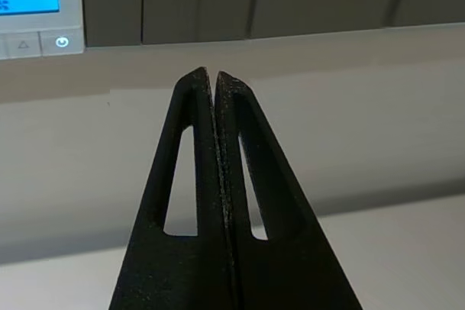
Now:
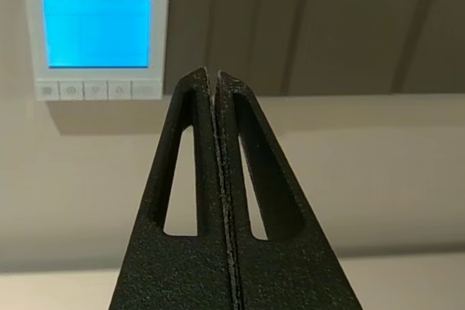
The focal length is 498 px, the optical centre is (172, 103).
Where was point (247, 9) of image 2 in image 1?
out of view
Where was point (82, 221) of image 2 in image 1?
[3, 205]
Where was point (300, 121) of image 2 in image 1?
[263, 64]
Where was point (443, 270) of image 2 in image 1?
[425, 220]
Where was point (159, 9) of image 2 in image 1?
out of view
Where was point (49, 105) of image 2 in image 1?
out of view
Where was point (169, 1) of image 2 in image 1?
out of view
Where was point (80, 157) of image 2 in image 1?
out of view
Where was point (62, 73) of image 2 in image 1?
out of view
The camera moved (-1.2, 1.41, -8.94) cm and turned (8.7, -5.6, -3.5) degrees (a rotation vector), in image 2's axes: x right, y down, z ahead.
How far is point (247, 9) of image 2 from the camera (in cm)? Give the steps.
In image 1: out of view, so can't triangulate
Depth: about 31.5 cm
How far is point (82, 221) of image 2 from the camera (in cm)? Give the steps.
In image 1: (3, 205)
Lens distortion: small
With the camera's turn undone = (3, 205) rotated by (-8.7, 5.6, 3.5) degrees = (42, 273)
Shift in y = 273 - 221 = 52 px
Pixels from centre = 273 - 103 = 170 px
Depth = (focal length * move down - pixels from centre * move ahead) / shift = (498 * 1.41 - 170 * (-8.94)) / 52 = (702.18 - (-1519.8)) / 52 = 2221.98 / 52 = 42.7 cm
